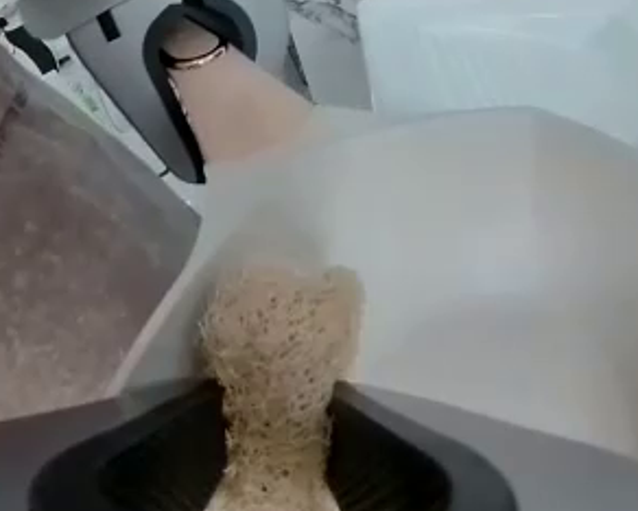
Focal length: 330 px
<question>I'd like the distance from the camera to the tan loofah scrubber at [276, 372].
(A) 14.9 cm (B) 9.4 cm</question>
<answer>(B)</answer>
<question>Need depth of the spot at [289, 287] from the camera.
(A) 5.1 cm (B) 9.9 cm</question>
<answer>(B)</answer>
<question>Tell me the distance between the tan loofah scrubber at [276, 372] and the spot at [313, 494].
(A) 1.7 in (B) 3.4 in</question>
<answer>(A)</answer>
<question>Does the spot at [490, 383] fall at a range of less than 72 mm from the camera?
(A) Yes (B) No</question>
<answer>(B)</answer>
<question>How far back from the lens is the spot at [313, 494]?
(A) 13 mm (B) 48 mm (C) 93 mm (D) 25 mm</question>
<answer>(C)</answer>
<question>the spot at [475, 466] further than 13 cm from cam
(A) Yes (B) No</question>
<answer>(B)</answer>
